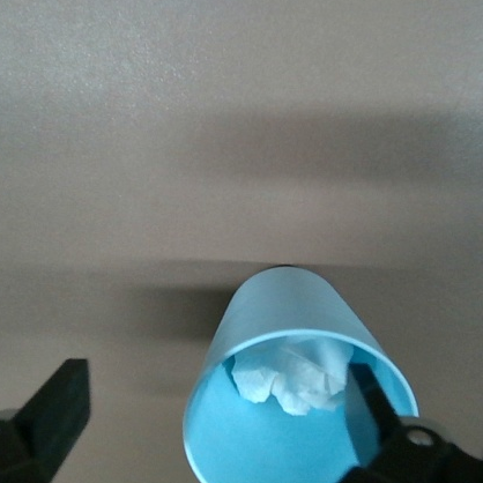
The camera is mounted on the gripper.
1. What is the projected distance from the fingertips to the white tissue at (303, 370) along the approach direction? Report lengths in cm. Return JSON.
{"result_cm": 2.5}
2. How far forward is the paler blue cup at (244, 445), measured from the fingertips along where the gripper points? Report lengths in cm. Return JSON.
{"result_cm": 0.9}
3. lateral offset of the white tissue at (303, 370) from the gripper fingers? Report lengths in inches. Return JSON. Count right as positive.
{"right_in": 1.4}
